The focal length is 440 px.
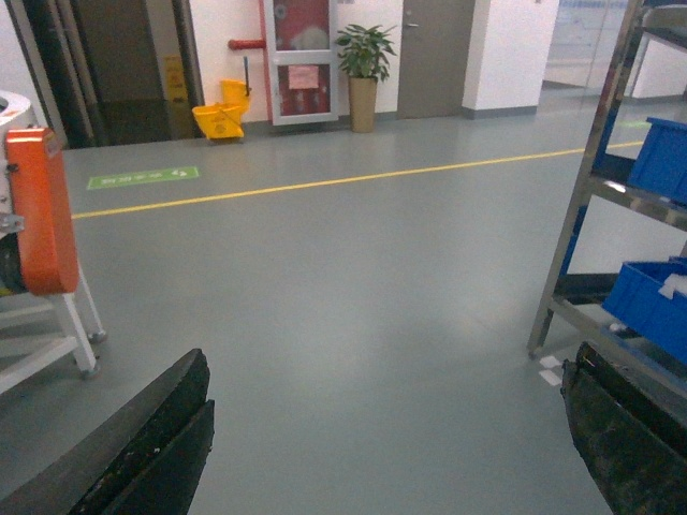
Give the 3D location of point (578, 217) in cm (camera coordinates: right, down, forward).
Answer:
(67.0, -15.1, 129.2)

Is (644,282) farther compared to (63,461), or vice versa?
(644,282)

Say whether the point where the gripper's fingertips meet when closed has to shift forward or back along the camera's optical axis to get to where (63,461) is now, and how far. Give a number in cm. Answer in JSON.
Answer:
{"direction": "back", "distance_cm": 3.1}

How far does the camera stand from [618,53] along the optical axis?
108.1 cm

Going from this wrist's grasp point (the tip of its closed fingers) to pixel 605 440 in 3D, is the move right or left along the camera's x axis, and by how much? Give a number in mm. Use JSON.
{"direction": "right", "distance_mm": 41}

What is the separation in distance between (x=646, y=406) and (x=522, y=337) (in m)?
1.734

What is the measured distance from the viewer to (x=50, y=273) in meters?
1.109

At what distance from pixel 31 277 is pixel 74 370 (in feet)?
1.806

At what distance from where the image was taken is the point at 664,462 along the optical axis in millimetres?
70

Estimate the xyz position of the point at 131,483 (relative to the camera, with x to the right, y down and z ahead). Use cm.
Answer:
(-3.8, 3.7, 7.3)

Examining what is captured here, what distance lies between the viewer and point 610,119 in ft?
3.759

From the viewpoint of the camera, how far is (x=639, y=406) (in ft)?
0.262

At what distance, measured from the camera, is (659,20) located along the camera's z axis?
0.995m

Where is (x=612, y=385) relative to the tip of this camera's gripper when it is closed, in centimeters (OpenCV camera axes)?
(4.2, 0.1, -1.5)

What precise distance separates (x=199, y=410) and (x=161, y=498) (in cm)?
1.8

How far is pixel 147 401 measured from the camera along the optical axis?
0.079 metres

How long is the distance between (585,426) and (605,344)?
138.9cm

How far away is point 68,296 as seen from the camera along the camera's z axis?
134.3 cm

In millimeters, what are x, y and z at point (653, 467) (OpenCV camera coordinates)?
(50, 34, 73)

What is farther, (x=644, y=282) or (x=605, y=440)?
(x=644, y=282)

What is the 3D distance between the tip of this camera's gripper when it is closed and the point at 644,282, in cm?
143.2

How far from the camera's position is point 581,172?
1236 mm

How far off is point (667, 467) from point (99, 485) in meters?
0.090

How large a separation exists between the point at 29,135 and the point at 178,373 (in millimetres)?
1341
